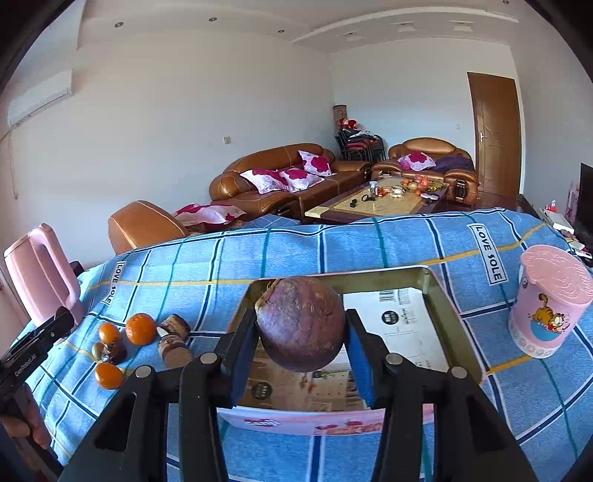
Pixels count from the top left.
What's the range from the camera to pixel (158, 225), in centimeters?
~97.8 cm.
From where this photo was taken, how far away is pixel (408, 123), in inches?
~121.3 in.
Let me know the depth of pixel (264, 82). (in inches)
~98.4 in.
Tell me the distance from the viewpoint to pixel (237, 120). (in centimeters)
~240.1 cm.
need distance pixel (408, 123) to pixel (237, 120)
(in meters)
~2.781 m.
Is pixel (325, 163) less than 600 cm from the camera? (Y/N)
Y.
